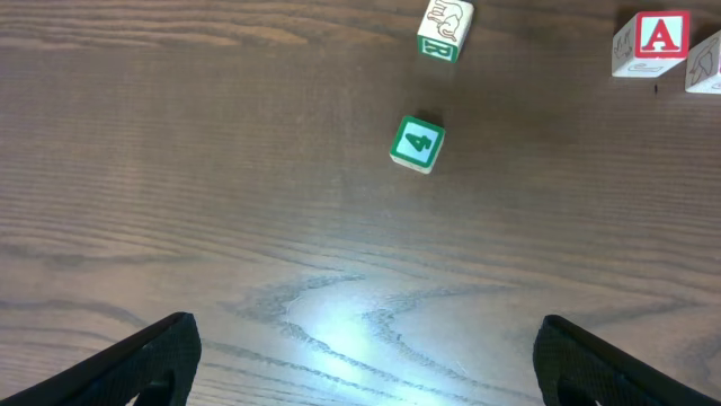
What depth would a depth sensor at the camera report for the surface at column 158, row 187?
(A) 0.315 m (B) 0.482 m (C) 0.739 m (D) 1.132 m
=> A
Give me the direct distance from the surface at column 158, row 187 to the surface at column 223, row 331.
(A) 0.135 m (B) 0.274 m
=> A
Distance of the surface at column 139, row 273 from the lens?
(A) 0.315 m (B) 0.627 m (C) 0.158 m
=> A
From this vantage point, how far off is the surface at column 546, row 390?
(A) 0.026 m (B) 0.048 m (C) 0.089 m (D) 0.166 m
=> C
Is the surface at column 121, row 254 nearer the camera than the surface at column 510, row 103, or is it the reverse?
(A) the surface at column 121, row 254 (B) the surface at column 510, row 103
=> B
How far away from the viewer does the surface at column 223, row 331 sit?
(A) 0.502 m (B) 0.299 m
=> B
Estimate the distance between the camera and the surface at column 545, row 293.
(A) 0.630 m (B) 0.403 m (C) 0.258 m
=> C
